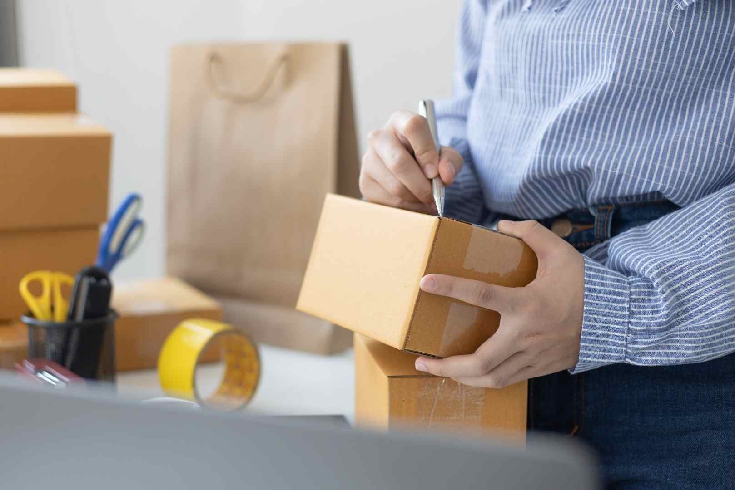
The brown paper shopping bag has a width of 0.26 meters.
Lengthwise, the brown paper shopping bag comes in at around 0.41 meters.
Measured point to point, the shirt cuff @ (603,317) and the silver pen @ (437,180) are 0.22 meters apart.
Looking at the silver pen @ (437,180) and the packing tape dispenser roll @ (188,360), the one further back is the packing tape dispenser roll.
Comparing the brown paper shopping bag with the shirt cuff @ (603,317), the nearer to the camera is the shirt cuff.
